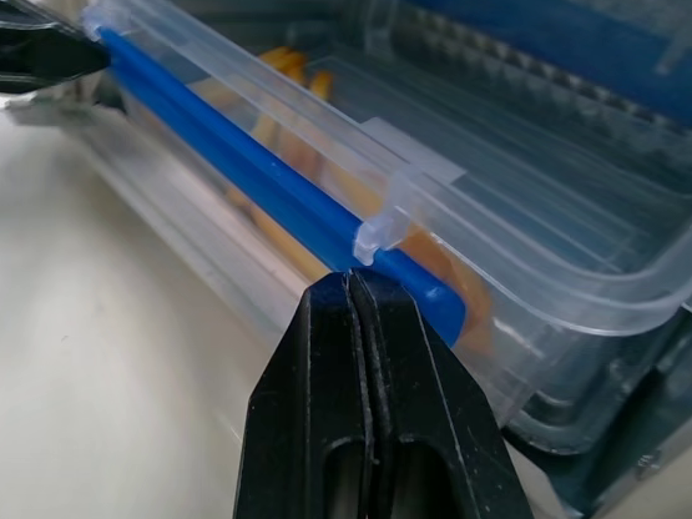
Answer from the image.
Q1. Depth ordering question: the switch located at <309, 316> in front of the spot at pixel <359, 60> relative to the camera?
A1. I'd need a view that shows the switch, and this one doesn't.

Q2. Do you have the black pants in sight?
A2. no

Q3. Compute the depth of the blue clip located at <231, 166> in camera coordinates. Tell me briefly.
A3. The blue clip located at <231, 166> sits about 13.4 cm away.

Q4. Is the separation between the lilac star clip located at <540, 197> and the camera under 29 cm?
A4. I don't see any lilac star clip in this image.

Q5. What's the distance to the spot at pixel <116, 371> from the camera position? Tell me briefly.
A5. Around 17.1 cm.

